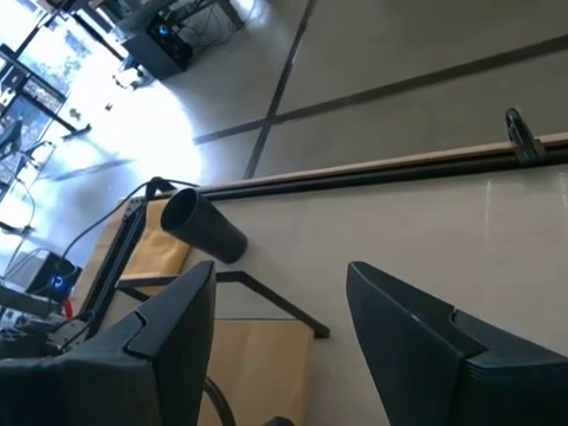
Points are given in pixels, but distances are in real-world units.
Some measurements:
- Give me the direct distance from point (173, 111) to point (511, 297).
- 11.0 ft.
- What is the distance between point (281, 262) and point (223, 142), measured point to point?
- 7.1 ft.
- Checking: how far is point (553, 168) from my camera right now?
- 1.4 ft.
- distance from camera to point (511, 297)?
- 1.3 ft.
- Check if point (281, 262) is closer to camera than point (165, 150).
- Yes.
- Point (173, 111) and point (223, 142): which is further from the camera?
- Point (173, 111).
